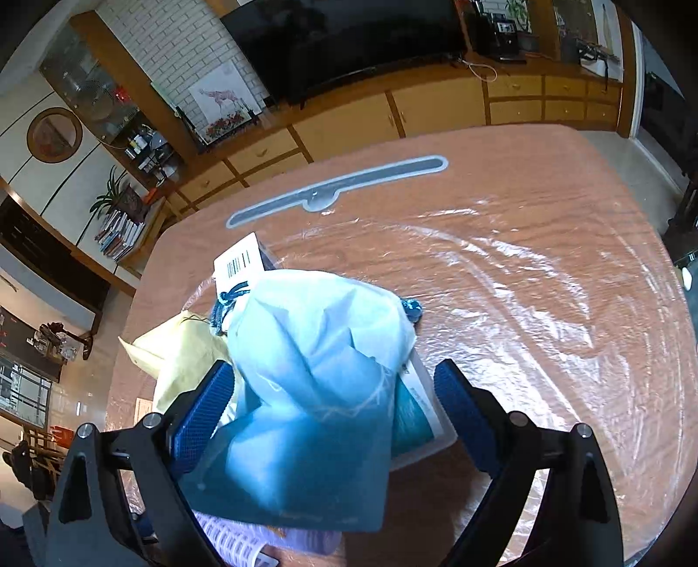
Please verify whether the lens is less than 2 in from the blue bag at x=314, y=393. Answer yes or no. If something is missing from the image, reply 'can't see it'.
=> No
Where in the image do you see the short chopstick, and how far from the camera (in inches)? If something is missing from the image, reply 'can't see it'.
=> can't see it
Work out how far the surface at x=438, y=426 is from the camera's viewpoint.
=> Close to 4.5 in.
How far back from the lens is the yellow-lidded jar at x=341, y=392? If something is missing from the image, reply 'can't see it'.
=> can't see it
